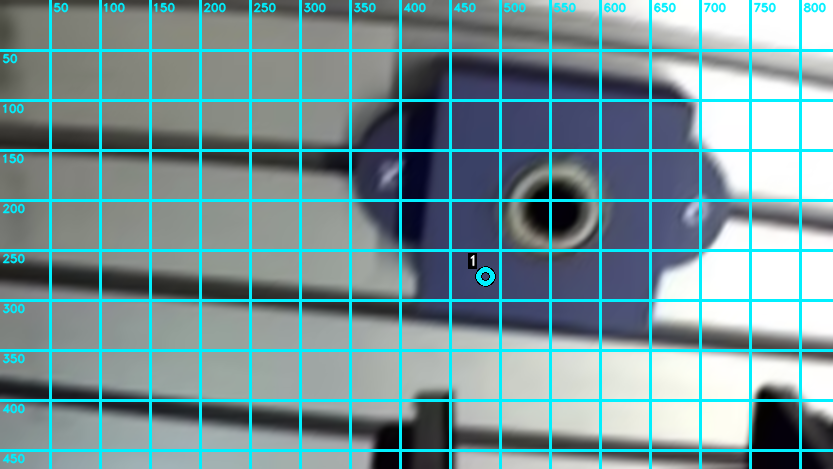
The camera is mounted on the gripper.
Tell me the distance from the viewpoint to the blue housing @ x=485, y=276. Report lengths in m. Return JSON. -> {"result_m": 0.291}
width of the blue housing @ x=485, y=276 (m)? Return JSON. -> {"result_m": 0.078}
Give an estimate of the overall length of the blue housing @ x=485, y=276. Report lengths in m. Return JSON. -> {"result_m": 0.120}
